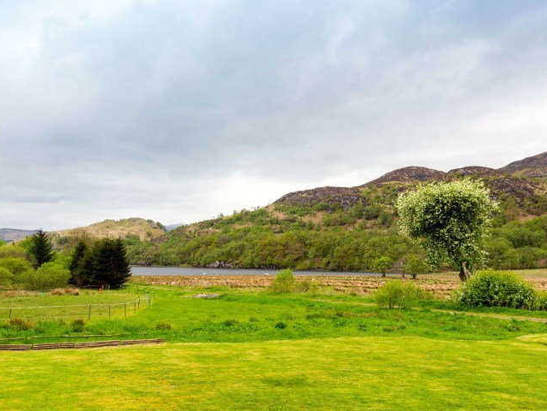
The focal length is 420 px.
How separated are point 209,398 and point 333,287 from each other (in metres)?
46.4

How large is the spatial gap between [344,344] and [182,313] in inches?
602

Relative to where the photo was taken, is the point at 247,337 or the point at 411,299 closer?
the point at 247,337

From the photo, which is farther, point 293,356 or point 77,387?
point 293,356

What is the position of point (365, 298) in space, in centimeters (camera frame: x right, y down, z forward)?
(860, 876, 3969)

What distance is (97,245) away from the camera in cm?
6796

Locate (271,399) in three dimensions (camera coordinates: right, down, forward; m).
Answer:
(-0.05, 4.91, 10.59)

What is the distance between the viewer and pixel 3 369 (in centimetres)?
1323

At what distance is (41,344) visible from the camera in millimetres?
17733

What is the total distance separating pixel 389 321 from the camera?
82.4 ft

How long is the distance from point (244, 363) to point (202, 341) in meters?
5.47

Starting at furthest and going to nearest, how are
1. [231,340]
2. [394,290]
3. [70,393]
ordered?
[394,290] > [231,340] > [70,393]

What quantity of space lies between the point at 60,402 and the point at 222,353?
6.86 meters

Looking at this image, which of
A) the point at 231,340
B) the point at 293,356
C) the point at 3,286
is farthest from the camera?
the point at 3,286

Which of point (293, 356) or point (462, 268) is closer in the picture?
point (293, 356)

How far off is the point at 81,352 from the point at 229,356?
6.09 m

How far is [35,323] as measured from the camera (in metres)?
23.2

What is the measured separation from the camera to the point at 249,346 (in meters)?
17.8

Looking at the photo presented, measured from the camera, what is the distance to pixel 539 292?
102ft

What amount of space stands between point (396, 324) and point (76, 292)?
40.7m

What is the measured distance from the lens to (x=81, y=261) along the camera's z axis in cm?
6605

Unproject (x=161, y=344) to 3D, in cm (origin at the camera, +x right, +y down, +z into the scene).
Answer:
(-496, 617, 1836)

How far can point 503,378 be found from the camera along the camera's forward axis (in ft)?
41.5
